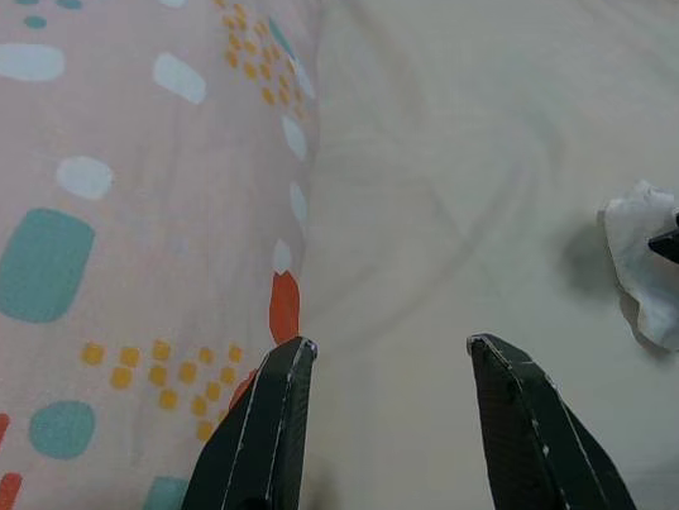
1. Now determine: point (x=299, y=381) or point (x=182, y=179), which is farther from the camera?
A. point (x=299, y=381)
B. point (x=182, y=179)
B
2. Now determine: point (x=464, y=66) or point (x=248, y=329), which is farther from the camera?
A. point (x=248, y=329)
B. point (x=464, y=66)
B
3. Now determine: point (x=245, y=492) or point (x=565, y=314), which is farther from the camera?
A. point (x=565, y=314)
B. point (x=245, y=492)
A
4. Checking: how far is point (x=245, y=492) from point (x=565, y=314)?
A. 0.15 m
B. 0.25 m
B
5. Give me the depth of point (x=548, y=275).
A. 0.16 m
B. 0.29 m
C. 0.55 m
B
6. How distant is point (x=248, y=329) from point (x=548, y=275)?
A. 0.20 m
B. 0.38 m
A
